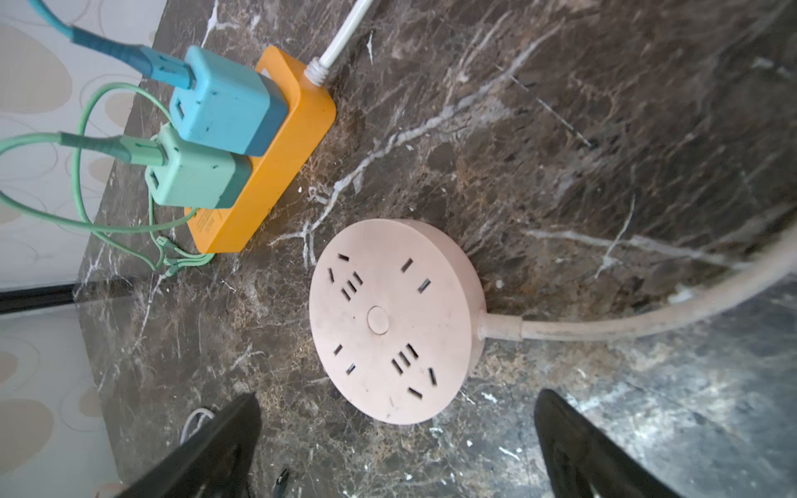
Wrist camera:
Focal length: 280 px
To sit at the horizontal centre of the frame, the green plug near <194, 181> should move right.
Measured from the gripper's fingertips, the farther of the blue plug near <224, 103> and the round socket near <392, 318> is the blue plug.
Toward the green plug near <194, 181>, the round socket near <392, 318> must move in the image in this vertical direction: up.
